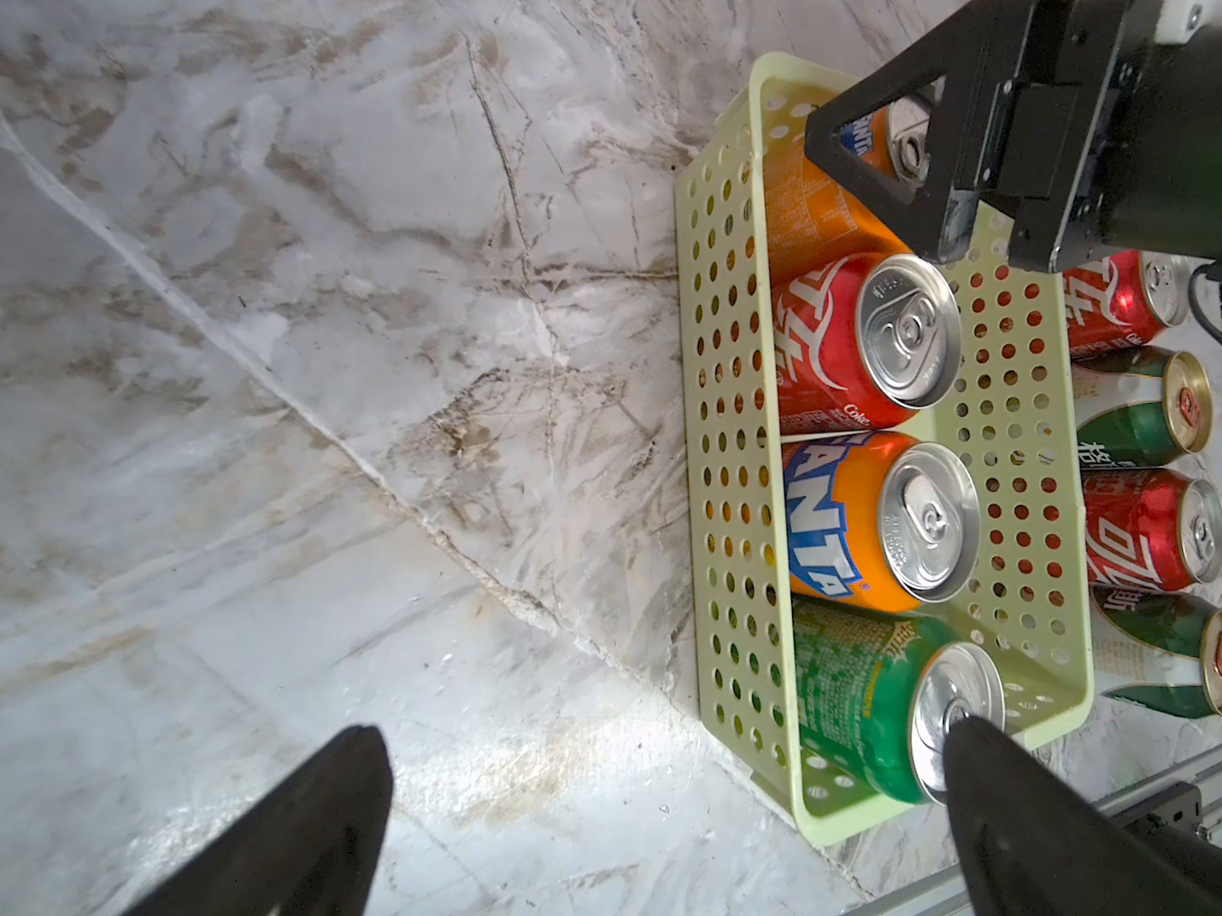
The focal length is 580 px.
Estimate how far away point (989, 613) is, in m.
0.351
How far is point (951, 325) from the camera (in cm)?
22.1
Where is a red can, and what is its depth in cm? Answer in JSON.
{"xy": [1155, 519], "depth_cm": 31.4}
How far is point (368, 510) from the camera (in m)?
0.229
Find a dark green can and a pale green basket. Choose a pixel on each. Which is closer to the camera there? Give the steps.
Dark green can: at (888, 675), depth ≈ 20.8 cm
Pale green basket: at (1001, 419), depth ≈ 35.0 cm
Comparison: 20.8 < 35.0
Answer: dark green can
